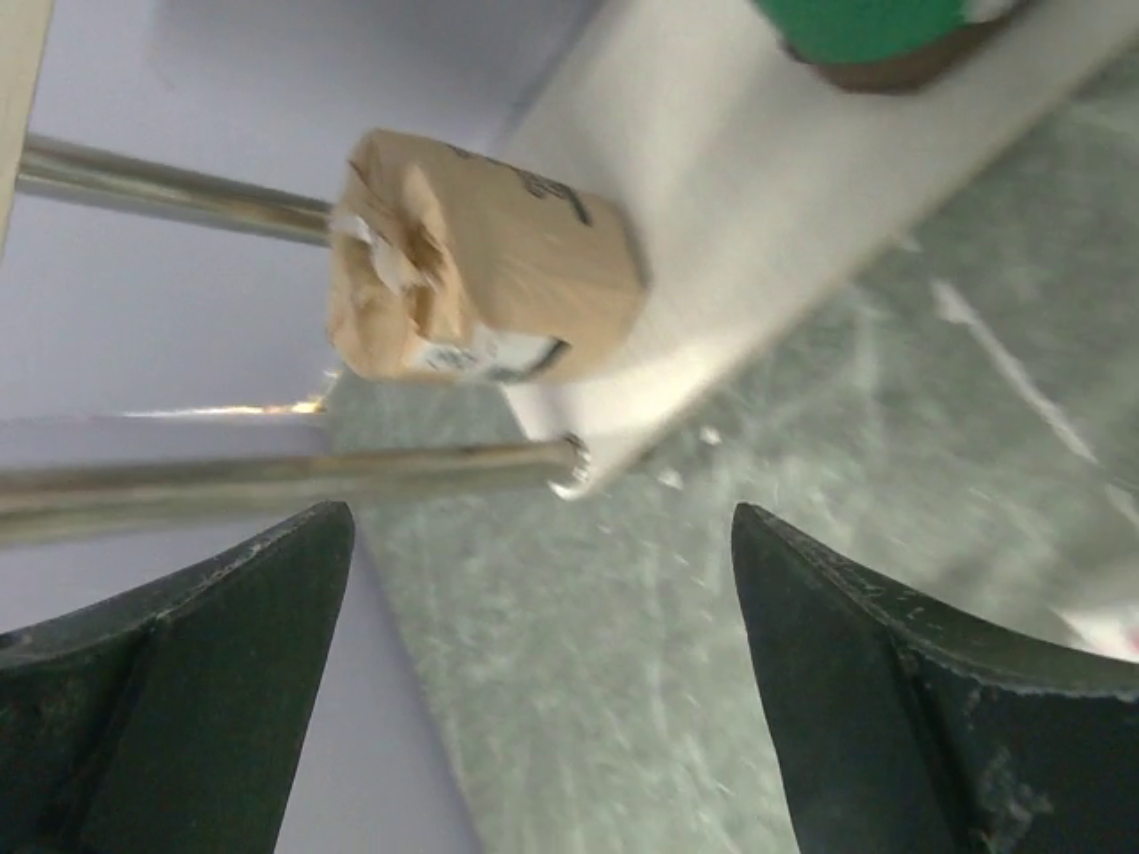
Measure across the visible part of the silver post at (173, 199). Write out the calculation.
Actual size: about 2.3 cm
Edge pixels: (169, 219), (180, 169)
Size in pixels = sqrt((180 - 169)^2 + (219 - 169)^2) = 51 px
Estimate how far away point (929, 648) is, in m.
0.071
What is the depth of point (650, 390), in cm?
35.1
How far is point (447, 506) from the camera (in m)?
0.566
